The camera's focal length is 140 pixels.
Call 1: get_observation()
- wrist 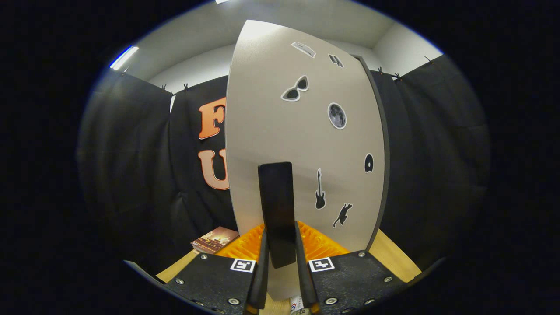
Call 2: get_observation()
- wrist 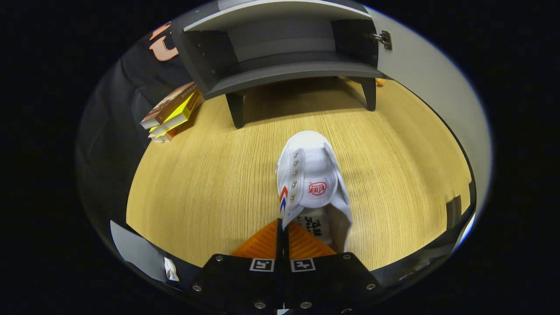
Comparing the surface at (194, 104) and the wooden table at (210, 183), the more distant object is the surface at (194, 104).
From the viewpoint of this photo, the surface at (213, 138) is 0.30 m away.
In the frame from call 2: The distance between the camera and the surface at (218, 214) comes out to 0.20 m.
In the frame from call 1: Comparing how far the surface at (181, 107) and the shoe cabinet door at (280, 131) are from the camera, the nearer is the shoe cabinet door at (280, 131).
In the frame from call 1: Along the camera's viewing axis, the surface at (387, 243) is 0.44 m out.
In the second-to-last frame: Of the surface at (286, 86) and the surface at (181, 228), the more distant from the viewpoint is the surface at (181, 228).
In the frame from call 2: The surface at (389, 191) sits 0.17 m from the camera.
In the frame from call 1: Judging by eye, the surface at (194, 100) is 0.82 m from the camera.
